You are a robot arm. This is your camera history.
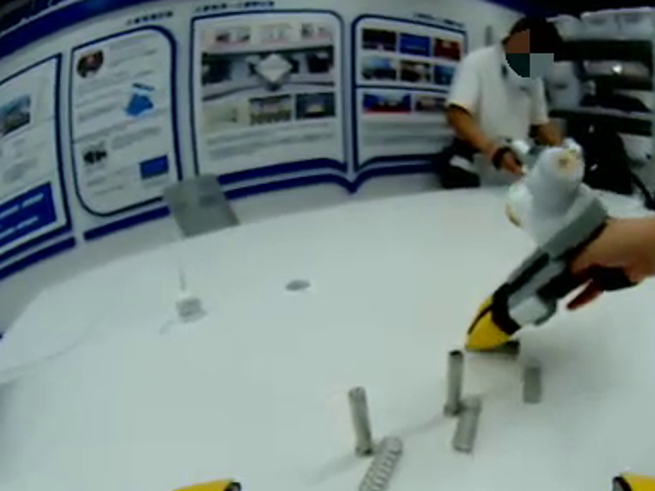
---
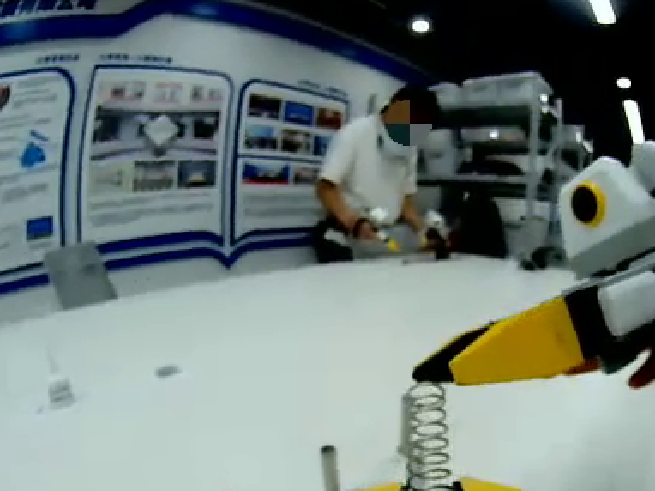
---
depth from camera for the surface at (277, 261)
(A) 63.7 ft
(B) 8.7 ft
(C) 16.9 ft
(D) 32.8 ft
B
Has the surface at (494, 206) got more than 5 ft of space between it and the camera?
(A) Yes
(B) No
A
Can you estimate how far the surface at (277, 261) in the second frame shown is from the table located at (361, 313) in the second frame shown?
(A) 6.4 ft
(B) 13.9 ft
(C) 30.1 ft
A
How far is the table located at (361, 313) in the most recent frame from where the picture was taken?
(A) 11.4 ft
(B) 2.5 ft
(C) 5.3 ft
B
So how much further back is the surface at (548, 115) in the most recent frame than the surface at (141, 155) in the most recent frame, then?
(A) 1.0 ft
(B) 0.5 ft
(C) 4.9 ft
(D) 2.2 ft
A
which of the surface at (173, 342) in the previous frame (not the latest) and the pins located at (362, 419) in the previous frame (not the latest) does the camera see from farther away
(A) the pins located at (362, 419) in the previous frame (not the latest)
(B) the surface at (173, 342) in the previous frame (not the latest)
B
